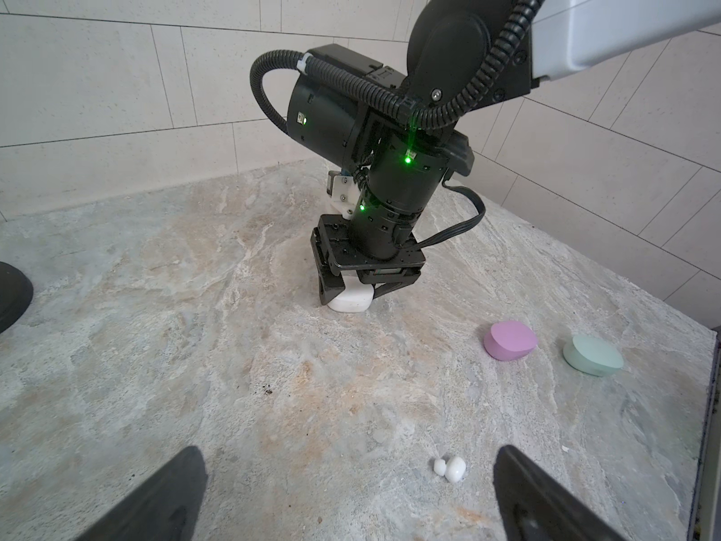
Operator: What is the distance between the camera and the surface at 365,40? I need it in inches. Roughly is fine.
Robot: 25 inches.
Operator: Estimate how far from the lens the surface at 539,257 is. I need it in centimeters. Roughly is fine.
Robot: 54 centimeters.
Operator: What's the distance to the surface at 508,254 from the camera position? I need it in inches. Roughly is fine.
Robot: 21 inches.
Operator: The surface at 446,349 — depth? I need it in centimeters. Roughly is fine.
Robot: 36 centimeters.
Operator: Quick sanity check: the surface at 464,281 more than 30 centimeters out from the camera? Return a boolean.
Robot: True
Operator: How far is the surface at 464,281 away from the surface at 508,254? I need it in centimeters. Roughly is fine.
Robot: 13 centimeters.
